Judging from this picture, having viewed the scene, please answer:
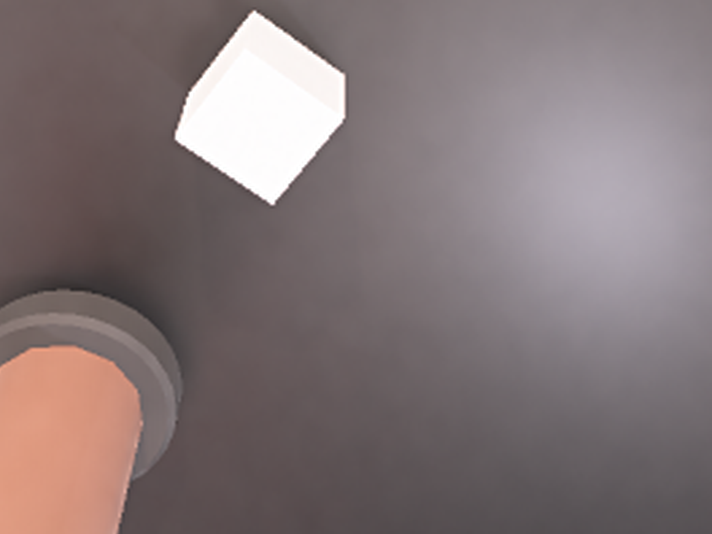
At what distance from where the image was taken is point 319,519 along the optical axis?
53.8 centimetres

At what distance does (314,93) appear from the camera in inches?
15.50

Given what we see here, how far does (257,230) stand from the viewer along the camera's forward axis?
0.46m

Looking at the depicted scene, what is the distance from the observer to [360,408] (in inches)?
19.98

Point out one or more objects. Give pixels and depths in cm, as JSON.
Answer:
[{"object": "cube", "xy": [262, 109], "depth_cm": 39.2}]
